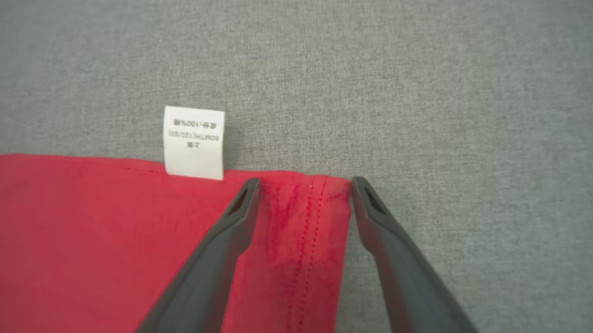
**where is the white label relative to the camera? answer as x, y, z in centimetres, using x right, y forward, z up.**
[-4.3, 9.7, 1.7]

